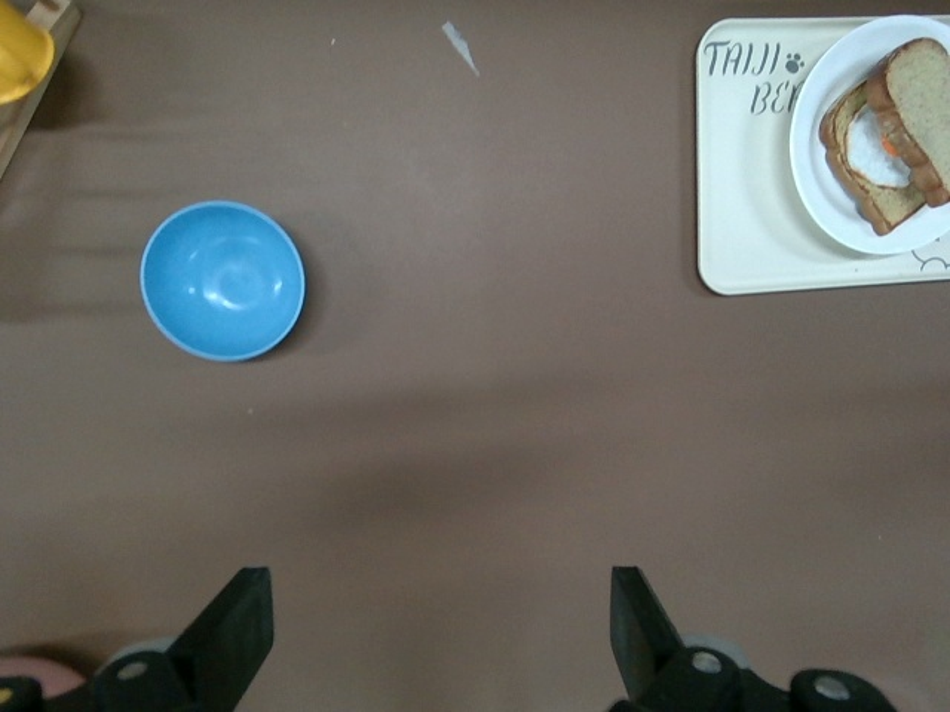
- Which way must you shift to be aligned with the blue bowl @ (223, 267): left or right?
- Left
- Which vertical adjustment, up or down in the camera picture, aims the jaws straight at the blue bowl?
- Up
- Give the along-axis distance from the fingertip plane to the blue bowl. (Unit: centimeters) Round it.
- Roughly 37 cm
